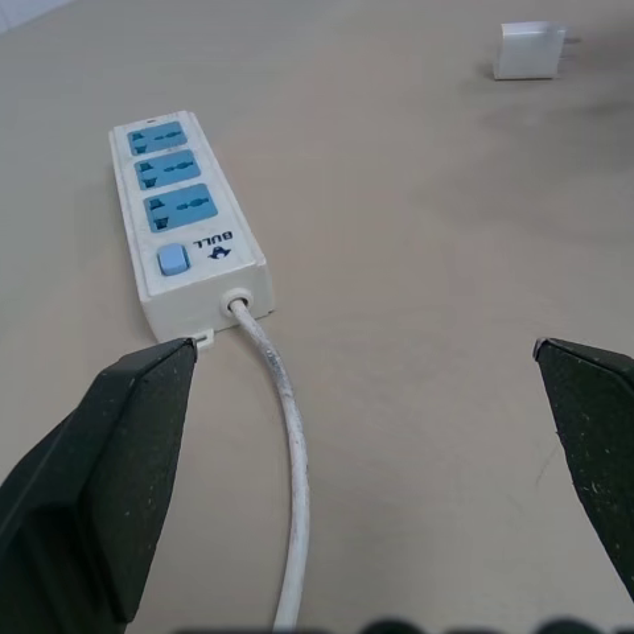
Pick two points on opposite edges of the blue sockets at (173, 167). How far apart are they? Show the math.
Real span: about 3.2 cm
Endpoints: (137, 177), (196, 162)
Apparent span = sqrt((196 - 137)^2 + (177 - 162)^2) = 61 px
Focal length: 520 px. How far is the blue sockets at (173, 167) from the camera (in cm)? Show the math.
Distance = focal length * real span / apparent span = 520 * 3.2 / 61 = 27.3 cm
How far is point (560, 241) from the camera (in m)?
0.265
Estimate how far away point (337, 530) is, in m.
0.175
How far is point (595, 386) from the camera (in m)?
0.083
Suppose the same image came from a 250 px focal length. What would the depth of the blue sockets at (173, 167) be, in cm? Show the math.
Distance = focal length * real span / apparent span = 250 * 3.2 / 61 = 13.1 cm
